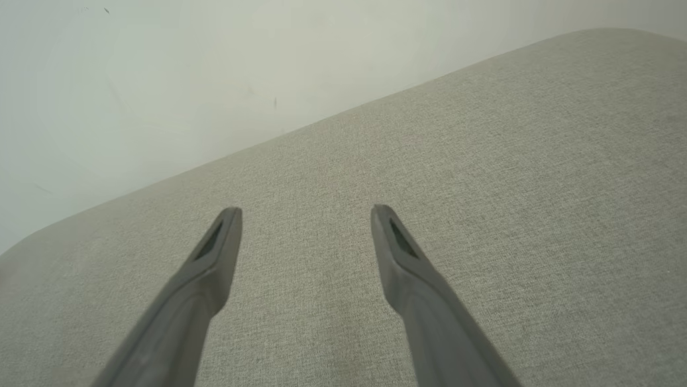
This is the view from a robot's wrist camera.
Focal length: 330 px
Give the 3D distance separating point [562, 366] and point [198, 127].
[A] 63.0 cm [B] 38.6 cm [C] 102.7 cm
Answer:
[A]
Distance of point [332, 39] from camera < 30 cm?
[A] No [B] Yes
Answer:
[A]
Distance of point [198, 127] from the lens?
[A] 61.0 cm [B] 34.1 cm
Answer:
[A]
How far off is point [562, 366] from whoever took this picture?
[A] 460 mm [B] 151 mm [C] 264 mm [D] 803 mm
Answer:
[B]
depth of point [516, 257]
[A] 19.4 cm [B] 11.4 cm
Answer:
[A]
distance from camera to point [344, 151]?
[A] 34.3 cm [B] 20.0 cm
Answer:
[A]
